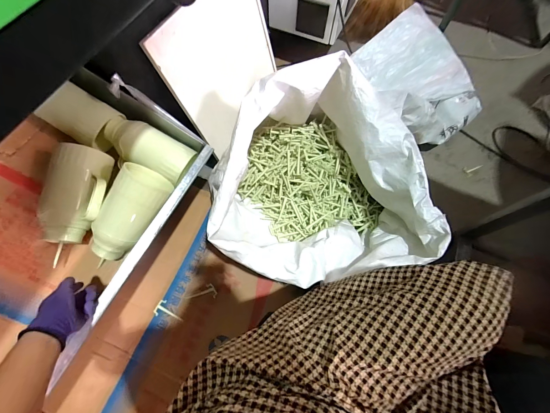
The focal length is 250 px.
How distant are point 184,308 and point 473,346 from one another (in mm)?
744

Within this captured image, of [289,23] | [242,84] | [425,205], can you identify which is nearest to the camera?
[425,205]

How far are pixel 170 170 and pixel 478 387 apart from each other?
31.54 inches

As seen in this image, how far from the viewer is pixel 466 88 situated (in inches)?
43.03

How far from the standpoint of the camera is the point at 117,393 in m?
0.717

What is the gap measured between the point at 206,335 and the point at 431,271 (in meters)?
0.670

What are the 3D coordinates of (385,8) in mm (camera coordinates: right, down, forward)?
(618, -1106, 1400)

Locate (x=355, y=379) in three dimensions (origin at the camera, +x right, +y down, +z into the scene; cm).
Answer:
(11.3, 24.4, 35.2)

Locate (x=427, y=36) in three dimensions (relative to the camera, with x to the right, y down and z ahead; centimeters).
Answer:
(70.4, -78.2, 115.5)

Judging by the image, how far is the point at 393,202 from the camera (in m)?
0.784

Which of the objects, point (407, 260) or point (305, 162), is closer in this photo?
point (407, 260)

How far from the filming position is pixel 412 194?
2.316ft

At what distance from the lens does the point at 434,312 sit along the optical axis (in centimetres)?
37.0

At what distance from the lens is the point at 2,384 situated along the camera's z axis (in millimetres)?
332

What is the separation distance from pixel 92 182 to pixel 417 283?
774 millimetres

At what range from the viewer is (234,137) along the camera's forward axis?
649 millimetres

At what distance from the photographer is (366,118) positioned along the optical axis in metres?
0.694

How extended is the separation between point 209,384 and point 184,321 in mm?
474

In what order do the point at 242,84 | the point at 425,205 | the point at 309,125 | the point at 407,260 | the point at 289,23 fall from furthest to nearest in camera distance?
the point at 289,23 → the point at 242,84 → the point at 309,125 → the point at 425,205 → the point at 407,260

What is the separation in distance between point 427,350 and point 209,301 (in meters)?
0.642

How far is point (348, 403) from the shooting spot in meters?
0.317

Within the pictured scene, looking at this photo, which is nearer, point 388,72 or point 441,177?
point 441,177

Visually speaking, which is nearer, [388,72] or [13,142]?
[13,142]
